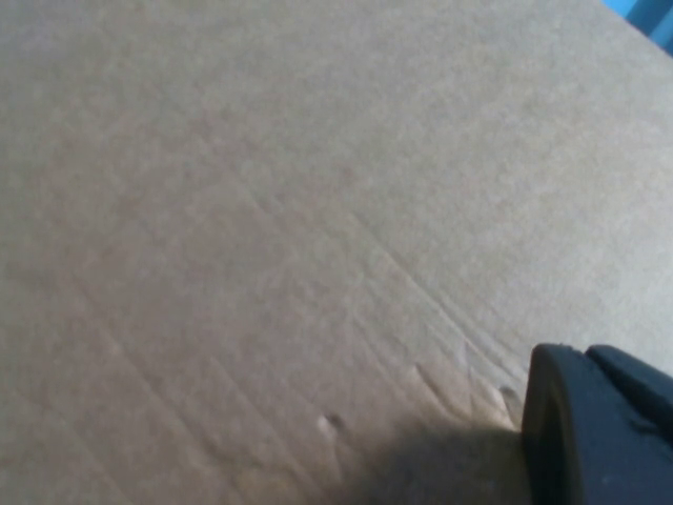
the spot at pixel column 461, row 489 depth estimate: 8.1cm
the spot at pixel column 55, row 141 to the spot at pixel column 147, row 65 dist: 2.3cm
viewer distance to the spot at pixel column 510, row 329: 9.8cm
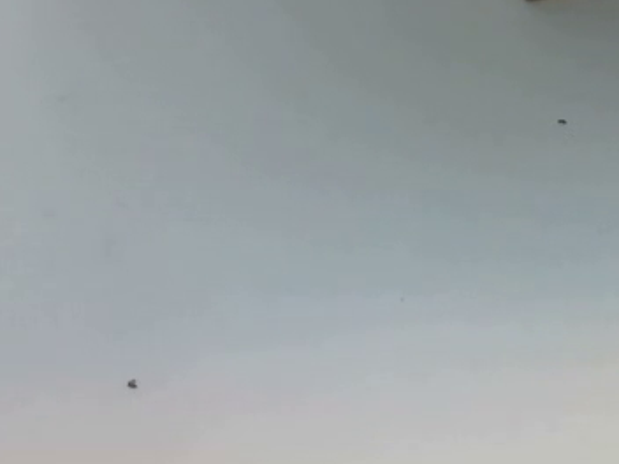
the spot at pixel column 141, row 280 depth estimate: 29.3cm
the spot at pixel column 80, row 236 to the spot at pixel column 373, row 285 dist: 8.6cm
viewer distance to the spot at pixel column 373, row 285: 28.4cm
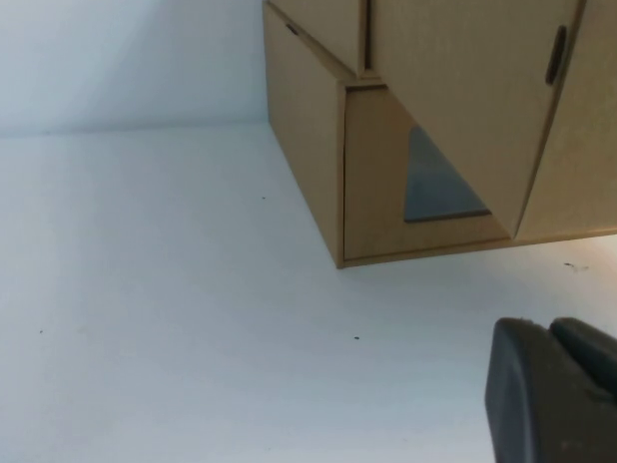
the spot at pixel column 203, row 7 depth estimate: 58.5cm
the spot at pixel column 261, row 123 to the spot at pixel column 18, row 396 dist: 40.2cm
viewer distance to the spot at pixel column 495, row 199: 23.1cm
